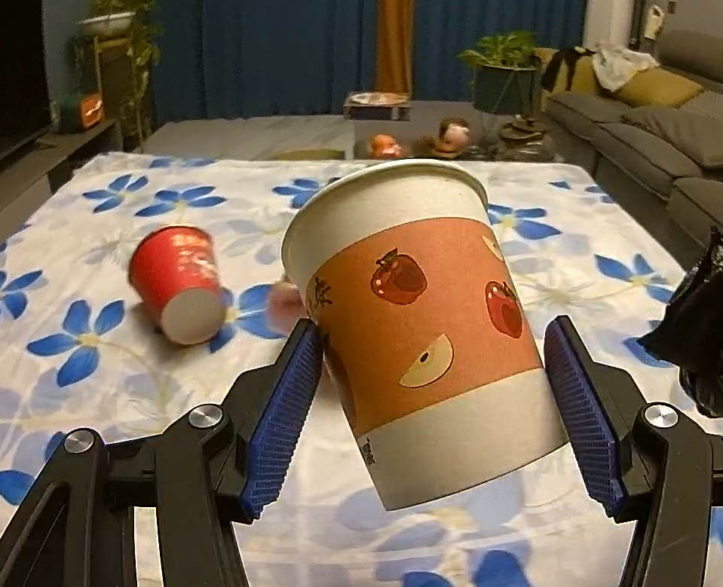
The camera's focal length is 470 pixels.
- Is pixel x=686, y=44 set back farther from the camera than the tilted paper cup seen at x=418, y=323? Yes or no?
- yes
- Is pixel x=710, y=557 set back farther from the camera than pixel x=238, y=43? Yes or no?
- no
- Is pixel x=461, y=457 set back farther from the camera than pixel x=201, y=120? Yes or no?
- no
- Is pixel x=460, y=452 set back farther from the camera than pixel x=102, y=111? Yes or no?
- no
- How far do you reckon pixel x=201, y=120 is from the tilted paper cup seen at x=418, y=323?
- 351.7 centimeters
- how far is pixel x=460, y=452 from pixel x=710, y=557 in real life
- 21.2 centimeters
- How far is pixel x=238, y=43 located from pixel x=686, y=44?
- 297.4 centimeters
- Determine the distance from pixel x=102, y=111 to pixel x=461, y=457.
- 227.9 centimeters
